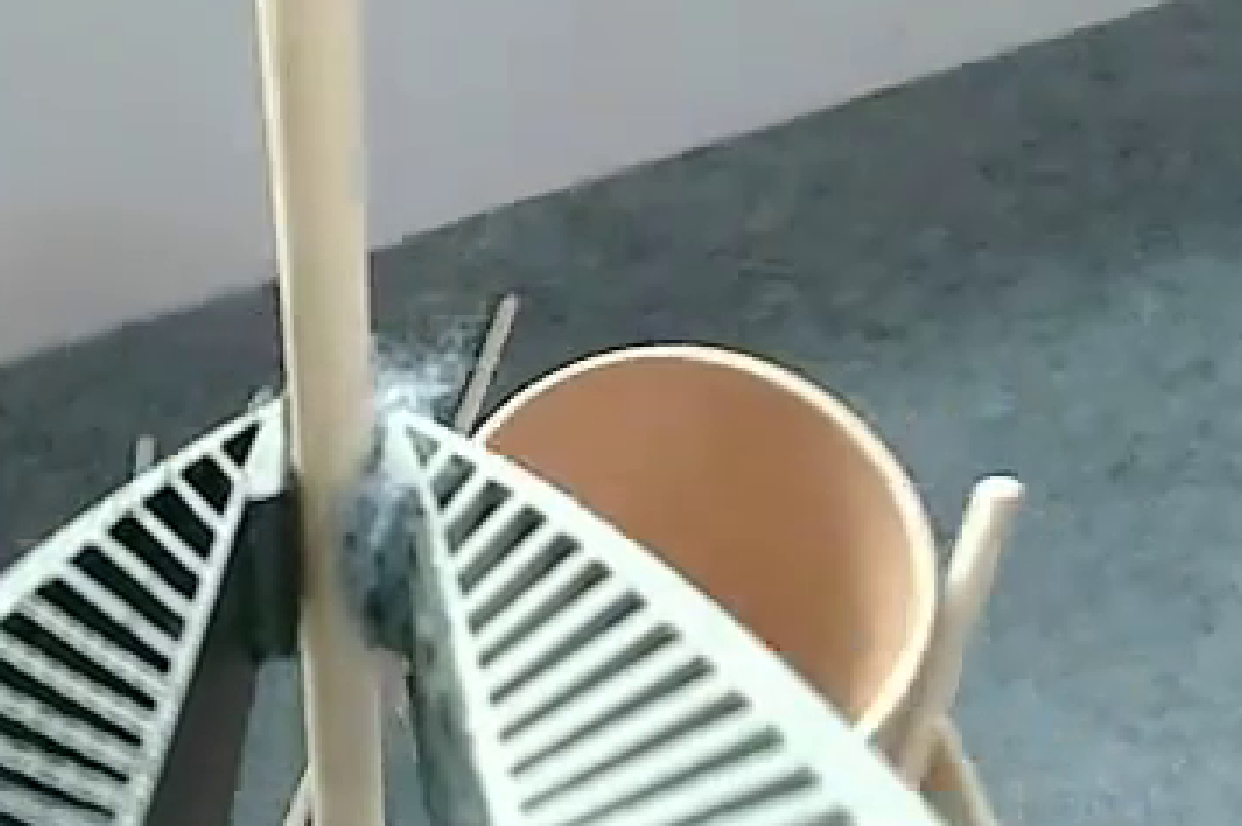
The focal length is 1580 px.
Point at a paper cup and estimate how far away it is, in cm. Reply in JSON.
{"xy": [736, 523], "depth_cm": 27.8}
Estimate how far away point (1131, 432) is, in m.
0.45
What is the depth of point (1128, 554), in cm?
42.9
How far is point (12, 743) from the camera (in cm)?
9.4
